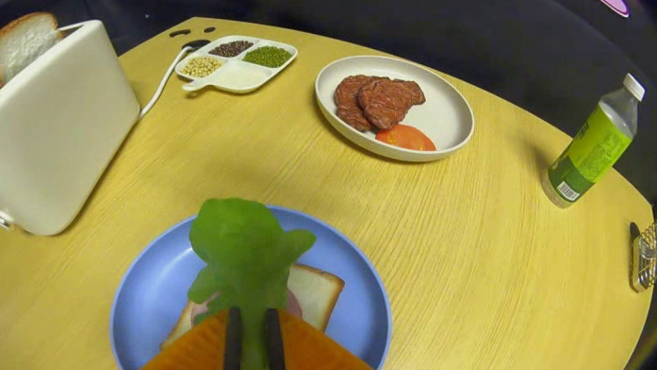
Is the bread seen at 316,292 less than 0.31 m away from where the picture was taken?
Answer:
Yes.
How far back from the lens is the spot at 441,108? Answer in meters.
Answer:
0.391 m.
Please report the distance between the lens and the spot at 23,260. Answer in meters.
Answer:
0.197 m.
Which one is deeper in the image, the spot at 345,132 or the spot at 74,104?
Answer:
The spot at 345,132.
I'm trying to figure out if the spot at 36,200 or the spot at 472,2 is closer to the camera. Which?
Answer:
The spot at 36,200.
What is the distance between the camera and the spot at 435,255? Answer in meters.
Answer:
0.264 m.
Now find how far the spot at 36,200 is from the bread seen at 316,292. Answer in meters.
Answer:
0.258 m.
